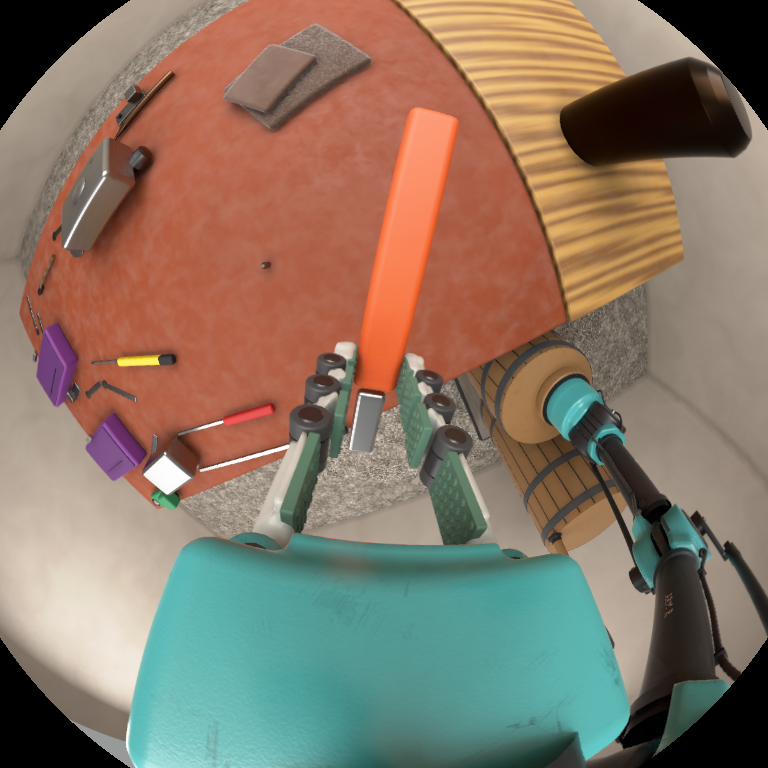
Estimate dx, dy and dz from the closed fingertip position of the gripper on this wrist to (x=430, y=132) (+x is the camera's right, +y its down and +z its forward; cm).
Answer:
(2.6, -11.7, -5.7)

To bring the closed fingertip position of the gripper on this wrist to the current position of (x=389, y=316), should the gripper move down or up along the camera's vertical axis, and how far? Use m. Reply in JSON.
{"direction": "up", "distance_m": 0.032}

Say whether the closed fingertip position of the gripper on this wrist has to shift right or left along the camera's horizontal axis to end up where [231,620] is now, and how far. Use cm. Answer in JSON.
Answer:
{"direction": "left", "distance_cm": 1.7}

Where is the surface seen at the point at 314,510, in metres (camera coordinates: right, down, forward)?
(-0.579, 1.054, 2.100)

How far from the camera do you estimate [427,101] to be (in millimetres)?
367

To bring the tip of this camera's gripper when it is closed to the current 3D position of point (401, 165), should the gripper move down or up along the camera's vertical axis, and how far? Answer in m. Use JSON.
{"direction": "up", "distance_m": 0.100}

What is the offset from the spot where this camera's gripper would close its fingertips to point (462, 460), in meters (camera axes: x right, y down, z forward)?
(0.030, 0.028, -0.061)

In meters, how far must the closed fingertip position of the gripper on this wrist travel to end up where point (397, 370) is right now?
0.013

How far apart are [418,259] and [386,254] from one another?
1.6cm

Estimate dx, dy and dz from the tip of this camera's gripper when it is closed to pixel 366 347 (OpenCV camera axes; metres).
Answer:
(-0.006, -0.017, -0.003)

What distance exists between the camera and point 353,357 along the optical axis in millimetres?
142

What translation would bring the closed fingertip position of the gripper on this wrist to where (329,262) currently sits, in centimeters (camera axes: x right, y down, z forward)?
(-11.2, -25.6, 39.5)

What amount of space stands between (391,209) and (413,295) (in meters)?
0.045

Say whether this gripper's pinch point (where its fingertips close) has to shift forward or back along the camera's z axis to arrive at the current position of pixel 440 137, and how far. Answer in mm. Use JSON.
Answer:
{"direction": "back", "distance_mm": 56}

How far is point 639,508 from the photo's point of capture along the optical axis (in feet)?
0.903

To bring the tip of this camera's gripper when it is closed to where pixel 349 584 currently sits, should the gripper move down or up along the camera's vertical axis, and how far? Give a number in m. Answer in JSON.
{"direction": "down", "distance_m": 0.033}

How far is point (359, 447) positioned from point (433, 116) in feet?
0.668

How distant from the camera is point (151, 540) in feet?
5.285

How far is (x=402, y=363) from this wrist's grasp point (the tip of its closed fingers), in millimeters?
18

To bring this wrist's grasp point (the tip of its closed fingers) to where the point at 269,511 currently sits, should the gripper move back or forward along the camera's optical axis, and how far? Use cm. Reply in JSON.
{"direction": "back", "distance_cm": 8.8}
